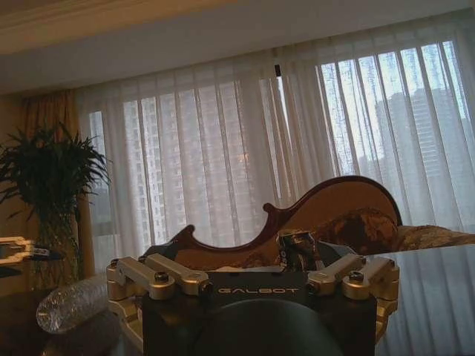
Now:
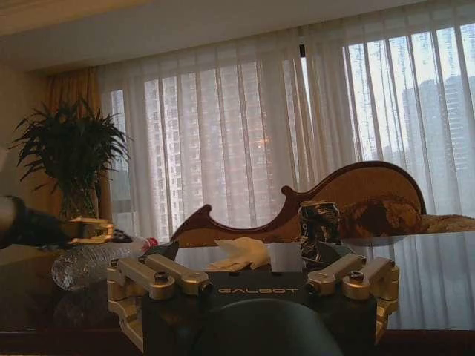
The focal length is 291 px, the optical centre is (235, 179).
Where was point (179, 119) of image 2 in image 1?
[160, 139]
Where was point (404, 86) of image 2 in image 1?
[375, 102]
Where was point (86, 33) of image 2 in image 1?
[63, 57]
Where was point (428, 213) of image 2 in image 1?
[404, 224]
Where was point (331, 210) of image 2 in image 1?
[307, 238]
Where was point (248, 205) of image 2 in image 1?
[231, 221]
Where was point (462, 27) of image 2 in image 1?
[422, 48]
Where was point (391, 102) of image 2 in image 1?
[364, 118]
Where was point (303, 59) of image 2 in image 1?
[279, 78]
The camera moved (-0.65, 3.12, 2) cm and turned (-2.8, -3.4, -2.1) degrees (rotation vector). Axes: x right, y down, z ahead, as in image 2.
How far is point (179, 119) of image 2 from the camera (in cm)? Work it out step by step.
Same point in image 1: (160, 139)
Lens distortion: small
Without the rotation = (160, 139) rotated by (2.8, 3.4, 2.1) degrees = (179, 123)
Shift in y = 123 − 119 = 4 px, too small to triangulate
Depth ≈ 271.5 cm
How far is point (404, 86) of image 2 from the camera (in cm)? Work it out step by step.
Same point in image 1: (375, 102)
Lens distortion: small
Without the rotation = (375, 102) rotated by (2.8, 3.4, 2.1) degrees = (402, 90)
Shift in y = 90 − 86 = 4 px, too small to triangulate
Depth ≈ 238.2 cm
